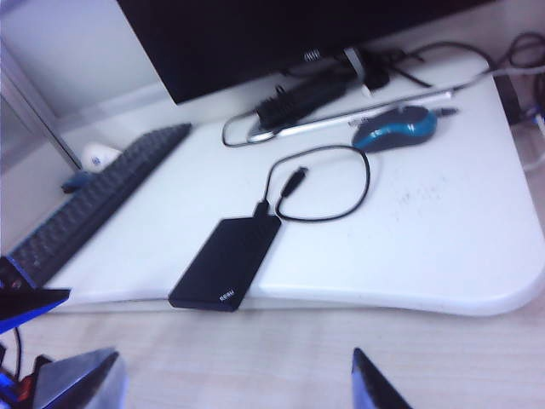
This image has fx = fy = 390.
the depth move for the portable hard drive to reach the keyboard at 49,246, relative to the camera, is farther
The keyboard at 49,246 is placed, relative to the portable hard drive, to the left in this shot.
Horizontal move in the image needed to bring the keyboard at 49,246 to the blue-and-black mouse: right.
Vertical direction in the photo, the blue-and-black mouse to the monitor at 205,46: up.
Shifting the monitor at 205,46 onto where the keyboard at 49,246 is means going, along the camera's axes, 218 mm left, 305 mm down and 39 mm back.
